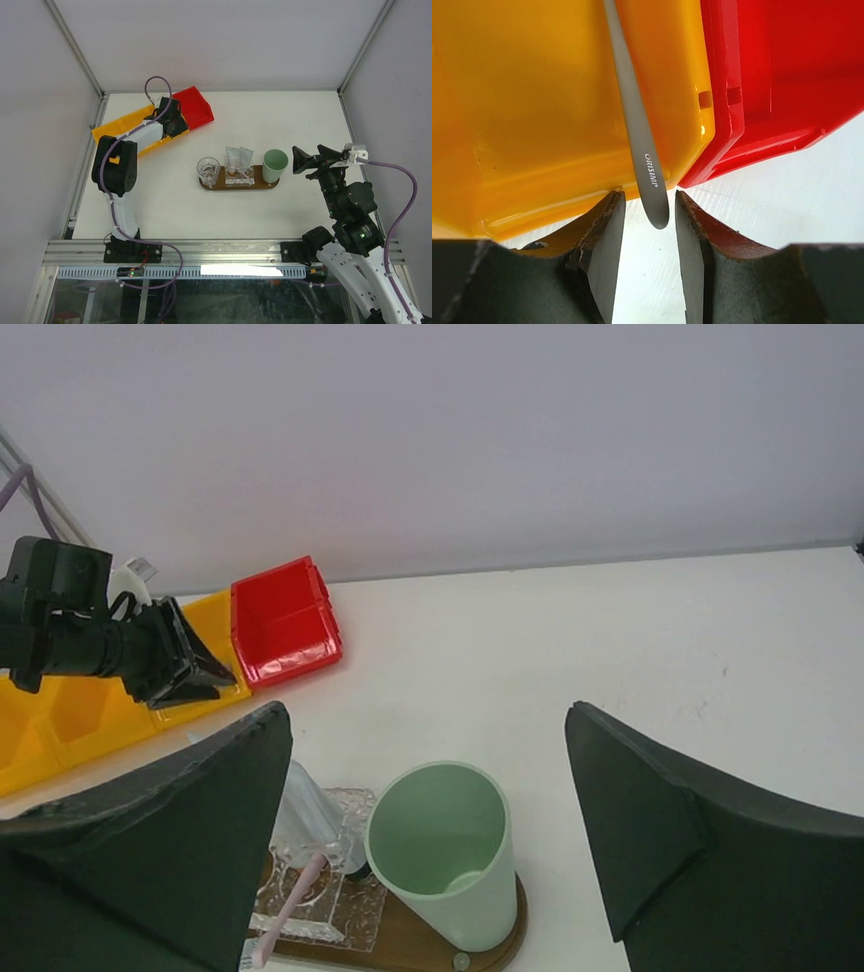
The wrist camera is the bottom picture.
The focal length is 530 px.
**What's the depth of the tube seen at (304,804) in this frame? Give it in millimetres.**
343 millimetres

**please estimate depth for the pink toothbrush seen at (286,902)
Give it in millimetres.**
329 millimetres

**Guess how far the tray seen at (422,942) is from the lens. Give it in millimetres.**
379 millimetres

**What's the depth of the cup seen at (438,853) in this frame? Give it in millimetres.**
380 millimetres

